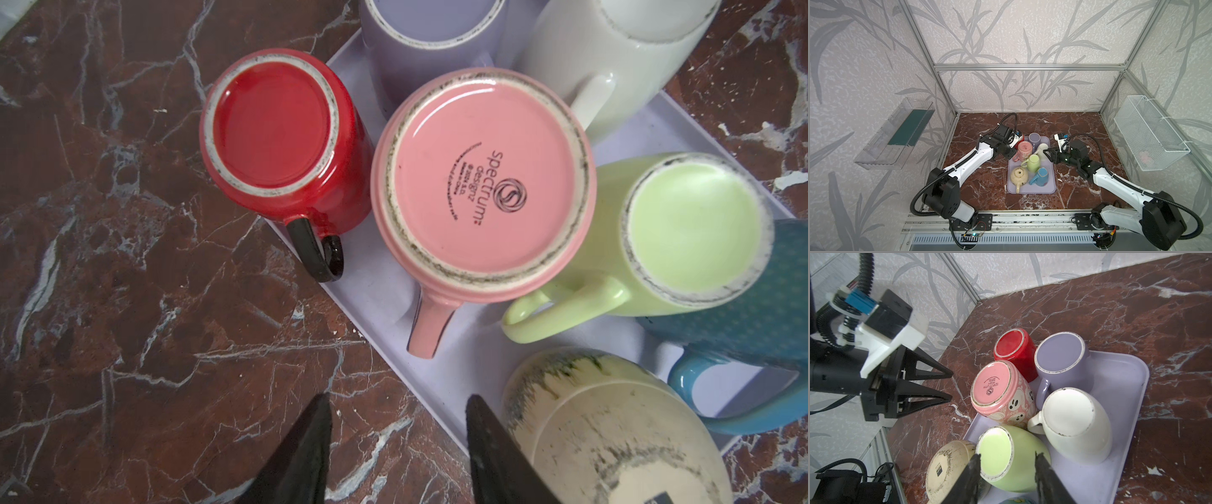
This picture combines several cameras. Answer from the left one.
<question>Must the jaws be moved left so they line up with the tray at [384, 300]?</question>
<answer>Yes.</answer>
<question>how far forward along the tool axis is the tray at [384, 300] relative to the finger tips
I need it in inches.</question>
<answer>The tray at [384, 300] is 4.7 in ahead.</answer>
